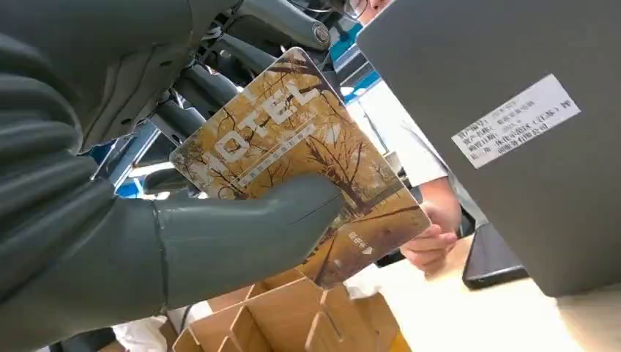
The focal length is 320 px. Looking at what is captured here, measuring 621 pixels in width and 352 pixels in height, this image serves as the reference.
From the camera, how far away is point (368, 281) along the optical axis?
205 mm

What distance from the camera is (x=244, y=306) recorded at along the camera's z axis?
0.260 m

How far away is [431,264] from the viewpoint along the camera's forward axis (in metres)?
0.437
